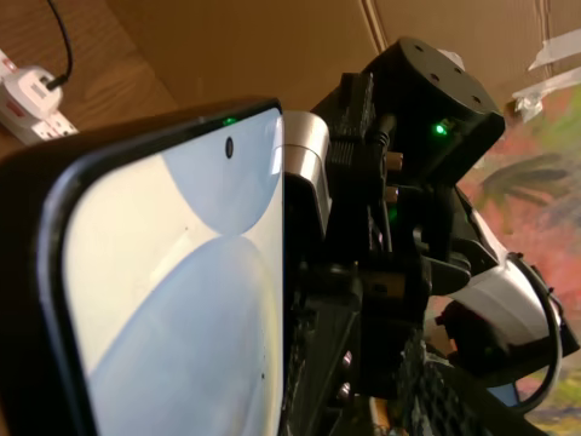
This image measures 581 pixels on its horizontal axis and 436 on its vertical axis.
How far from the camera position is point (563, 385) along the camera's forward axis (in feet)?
5.577

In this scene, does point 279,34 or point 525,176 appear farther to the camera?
point 525,176

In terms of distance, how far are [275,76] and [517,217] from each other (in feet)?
2.652

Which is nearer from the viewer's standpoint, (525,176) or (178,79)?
(178,79)

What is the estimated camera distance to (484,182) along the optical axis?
103.4 cm

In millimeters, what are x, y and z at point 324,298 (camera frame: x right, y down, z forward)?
(13, 31, 152)

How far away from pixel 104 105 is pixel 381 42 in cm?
54.0

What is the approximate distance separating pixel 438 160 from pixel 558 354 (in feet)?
0.974

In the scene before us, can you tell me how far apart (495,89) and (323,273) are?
89.7 cm

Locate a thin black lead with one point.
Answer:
[69,57]

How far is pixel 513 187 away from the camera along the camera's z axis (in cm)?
104.6

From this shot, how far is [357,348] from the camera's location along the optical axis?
0.147m

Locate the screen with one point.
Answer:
[190,302]

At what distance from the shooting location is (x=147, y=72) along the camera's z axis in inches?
31.45

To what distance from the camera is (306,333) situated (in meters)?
0.143

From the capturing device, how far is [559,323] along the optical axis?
364mm

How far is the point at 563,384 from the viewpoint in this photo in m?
1.697

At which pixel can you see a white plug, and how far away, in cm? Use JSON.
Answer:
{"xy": [28, 90], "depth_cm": 42.7}

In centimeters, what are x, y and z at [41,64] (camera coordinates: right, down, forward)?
(-33.1, -20.4, 53.7)

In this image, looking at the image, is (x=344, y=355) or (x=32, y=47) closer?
(x=344, y=355)
